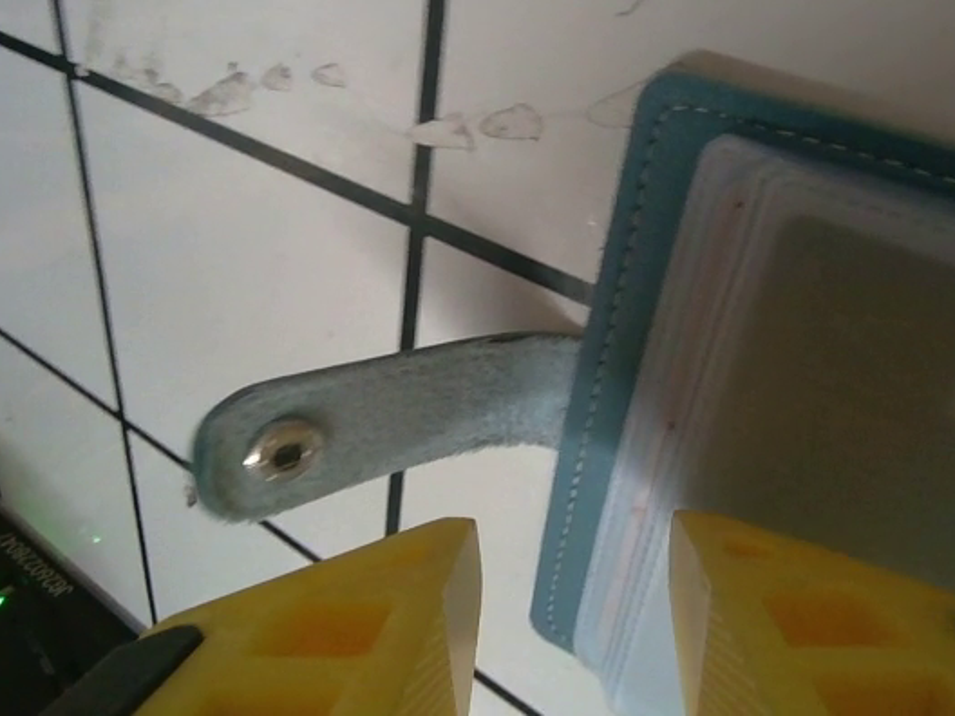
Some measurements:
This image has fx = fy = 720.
Give me the in-plane correction for aiming the gripper at the greyish card at 941,373. I need it in cm.
right: 3.8; up: 3.2
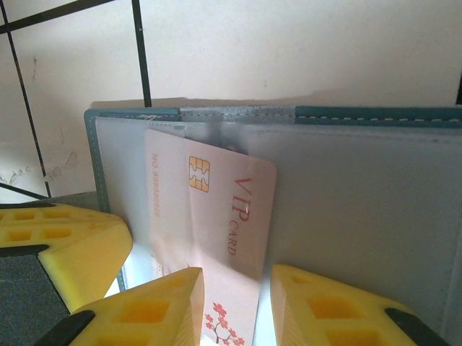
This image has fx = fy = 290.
Give me the in-plane correction for aiming the gripper at the VIP card at 216,194. I need it in cm.
left: 0.7; up: 2.3
